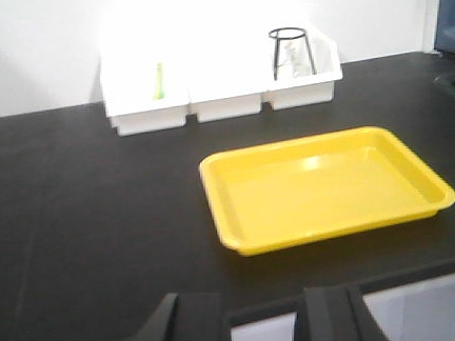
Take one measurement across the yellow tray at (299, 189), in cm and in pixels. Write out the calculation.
True span ≈ 33.2 cm
Opposite edges: (211, 209), (423, 163)
Span in the image = √((423 - 211)² + (209 - 163)²) = 217 px
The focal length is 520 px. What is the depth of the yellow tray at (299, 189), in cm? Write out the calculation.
Depth = focal length · true span / span in the image = 520 · 33.2 / 217 = 79.6 cm
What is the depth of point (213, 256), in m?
0.69
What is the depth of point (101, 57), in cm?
114.4
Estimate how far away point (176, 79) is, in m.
1.04
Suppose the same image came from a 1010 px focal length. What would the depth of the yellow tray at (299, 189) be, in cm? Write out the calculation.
Depth = focal length · true span / span in the image = 1010 · 33.2 / 217 = 154.5 cm
